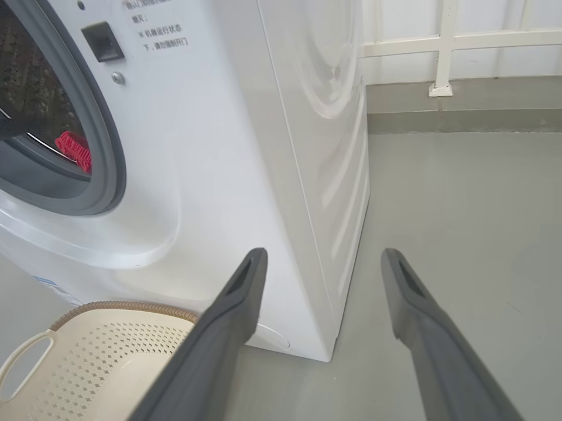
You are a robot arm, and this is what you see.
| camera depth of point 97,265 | 16.1 in |
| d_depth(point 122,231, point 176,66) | 7.9 in |
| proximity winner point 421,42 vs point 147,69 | point 147,69 |
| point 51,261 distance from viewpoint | 18.2 in |
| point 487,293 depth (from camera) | 16.9 in |
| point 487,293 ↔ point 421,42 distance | 27.1 in |
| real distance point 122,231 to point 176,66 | 10.3 in |
